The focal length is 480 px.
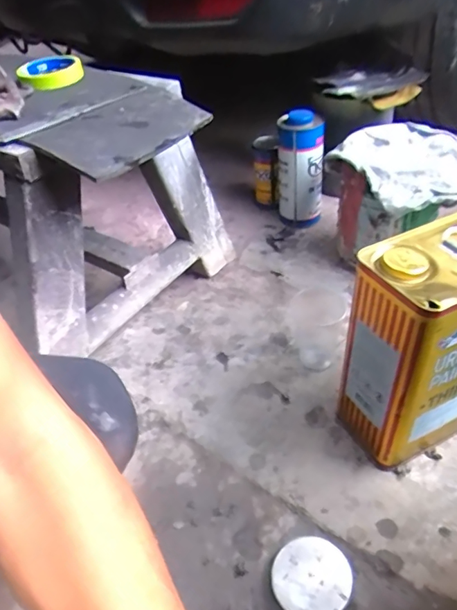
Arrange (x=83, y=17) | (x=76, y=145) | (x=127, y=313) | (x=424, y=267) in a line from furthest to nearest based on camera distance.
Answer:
(x=83, y=17) → (x=127, y=313) → (x=76, y=145) → (x=424, y=267)

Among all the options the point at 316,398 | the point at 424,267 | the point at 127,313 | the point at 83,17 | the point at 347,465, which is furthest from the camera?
the point at 83,17

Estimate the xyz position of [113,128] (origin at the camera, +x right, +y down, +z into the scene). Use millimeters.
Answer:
(-130, -198, 540)

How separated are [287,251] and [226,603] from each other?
23.45 inches

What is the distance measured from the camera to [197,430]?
0.626 meters

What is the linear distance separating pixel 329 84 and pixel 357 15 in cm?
11.3

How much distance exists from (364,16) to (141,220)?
0.568 metres

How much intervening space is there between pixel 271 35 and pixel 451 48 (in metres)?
0.515

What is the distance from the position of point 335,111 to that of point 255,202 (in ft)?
0.793

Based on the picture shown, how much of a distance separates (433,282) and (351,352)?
131 mm

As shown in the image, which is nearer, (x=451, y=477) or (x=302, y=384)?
(x=451, y=477)

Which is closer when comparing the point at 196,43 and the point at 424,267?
the point at 424,267

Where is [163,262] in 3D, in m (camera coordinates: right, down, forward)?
(-0.106, -0.069, 0.780)

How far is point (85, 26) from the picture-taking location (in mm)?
844

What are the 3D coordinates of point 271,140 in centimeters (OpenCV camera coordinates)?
(8.4, -32.0, 93.4)

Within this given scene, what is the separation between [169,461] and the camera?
24.25 inches

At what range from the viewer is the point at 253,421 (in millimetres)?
636

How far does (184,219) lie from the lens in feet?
2.499

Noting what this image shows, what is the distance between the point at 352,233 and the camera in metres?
0.806

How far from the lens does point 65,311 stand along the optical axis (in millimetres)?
625

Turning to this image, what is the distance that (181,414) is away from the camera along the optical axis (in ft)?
2.132

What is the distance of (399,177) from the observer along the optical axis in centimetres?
69.2
